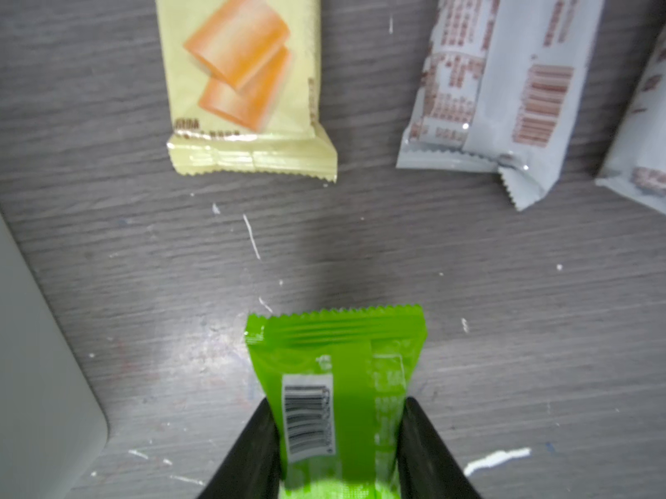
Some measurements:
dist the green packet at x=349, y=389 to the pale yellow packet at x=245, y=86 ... 0.083 meters
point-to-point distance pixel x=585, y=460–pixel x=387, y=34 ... 0.197 meters
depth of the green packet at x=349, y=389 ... 0.069 meters
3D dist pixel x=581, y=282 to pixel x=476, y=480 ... 0.102 meters
